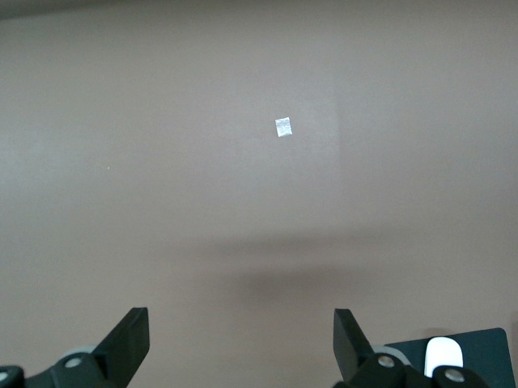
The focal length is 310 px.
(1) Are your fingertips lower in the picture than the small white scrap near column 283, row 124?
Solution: Yes.
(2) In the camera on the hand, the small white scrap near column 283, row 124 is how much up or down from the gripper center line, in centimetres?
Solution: up by 15.3
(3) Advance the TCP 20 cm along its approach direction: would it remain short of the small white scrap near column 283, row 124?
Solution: Yes.
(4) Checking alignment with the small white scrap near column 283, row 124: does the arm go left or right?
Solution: right
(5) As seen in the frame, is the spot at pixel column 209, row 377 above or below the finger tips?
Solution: Below.
